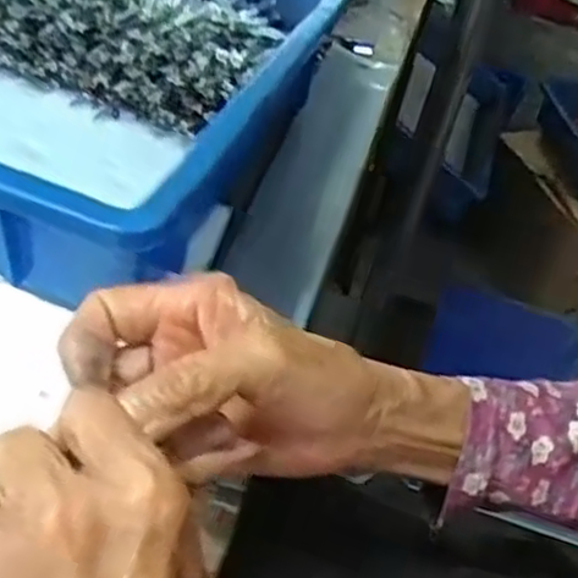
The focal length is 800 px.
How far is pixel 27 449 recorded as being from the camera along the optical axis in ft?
0.749

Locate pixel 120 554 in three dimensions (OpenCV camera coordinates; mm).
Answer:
(-42, 66, 200)

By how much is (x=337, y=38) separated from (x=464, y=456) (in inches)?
16.36

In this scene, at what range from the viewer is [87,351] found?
275 millimetres

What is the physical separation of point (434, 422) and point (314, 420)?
55 millimetres

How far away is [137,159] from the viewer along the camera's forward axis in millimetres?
470

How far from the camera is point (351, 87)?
0.646 metres

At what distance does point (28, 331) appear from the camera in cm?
38.0

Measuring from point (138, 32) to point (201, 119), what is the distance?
2.32 inches

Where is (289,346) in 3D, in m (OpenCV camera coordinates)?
(0.001, 0.020, 0.273)

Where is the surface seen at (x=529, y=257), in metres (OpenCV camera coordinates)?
(0.449, -0.058, 1.463)

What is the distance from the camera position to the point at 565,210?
1452 mm

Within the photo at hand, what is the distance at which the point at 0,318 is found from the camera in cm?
38.7

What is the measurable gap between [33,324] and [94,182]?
4.16 inches

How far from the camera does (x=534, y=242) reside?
56.77 inches

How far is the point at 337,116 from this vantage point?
67.7 centimetres
